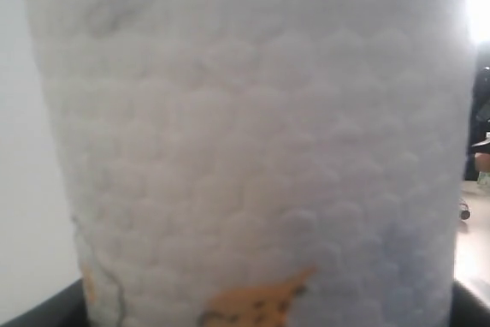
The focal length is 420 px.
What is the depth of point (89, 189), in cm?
6.5
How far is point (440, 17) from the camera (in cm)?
6.0
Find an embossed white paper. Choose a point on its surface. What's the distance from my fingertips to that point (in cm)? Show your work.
Where the fingertips would meet: at (277, 298), depth ≈ 12.0 cm
Embossed white paper: at (265, 213), depth ≈ 5.9 cm
Ahead = object depth - fingertip depth = 5.9 - 12.0 = -6.1 cm
Right of the fingertips ≈ -0.3 cm
Down from the fingertips ≈ -2.8 cm
Distance = √(ahead² + right² + down²) = √((-6.1)² + (-0.3)² + (-2.8)²) = 6.7 cm
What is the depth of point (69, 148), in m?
0.065
